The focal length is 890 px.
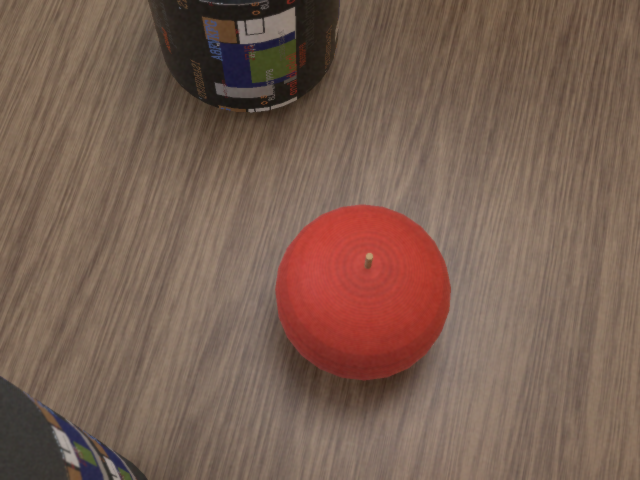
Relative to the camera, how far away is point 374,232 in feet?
1.073

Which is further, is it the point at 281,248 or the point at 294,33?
the point at 281,248

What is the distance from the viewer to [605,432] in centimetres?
36.3

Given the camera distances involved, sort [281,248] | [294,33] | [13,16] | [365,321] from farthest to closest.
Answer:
[13,16] → [281,248] → [294,33] → [365,321]

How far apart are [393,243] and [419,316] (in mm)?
28

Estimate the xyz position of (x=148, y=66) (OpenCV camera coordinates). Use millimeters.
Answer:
(-81, -82, 421)

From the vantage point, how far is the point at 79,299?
14.96 inches

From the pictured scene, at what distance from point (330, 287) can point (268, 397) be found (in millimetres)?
71

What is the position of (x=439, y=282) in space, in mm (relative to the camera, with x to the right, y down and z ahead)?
(44, 16, 331)

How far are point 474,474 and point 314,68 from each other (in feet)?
0.610

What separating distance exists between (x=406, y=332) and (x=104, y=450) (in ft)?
0.368

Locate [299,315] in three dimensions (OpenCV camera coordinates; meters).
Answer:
(-0.008, 0.028, 0.327)

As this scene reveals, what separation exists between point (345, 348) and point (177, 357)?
0.085m

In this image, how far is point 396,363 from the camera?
1.085 feet

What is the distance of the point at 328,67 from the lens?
413 mm

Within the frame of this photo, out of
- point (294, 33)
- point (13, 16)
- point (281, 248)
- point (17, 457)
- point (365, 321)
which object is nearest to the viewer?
point (17, 457)

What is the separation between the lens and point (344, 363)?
0.328m

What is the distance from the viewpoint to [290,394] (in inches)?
14.45

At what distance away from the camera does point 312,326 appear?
1.064ft

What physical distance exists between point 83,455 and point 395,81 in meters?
0.246

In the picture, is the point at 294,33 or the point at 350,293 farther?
the point at 294,33

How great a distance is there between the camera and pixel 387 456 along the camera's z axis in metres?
0.359

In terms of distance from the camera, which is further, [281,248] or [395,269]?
[281,248]
